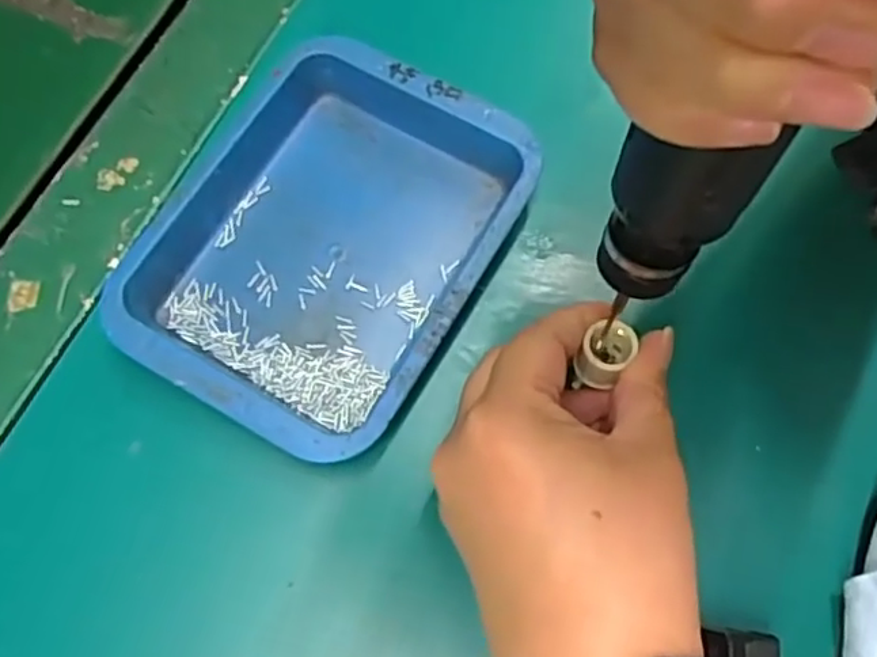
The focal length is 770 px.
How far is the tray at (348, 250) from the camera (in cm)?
30.6
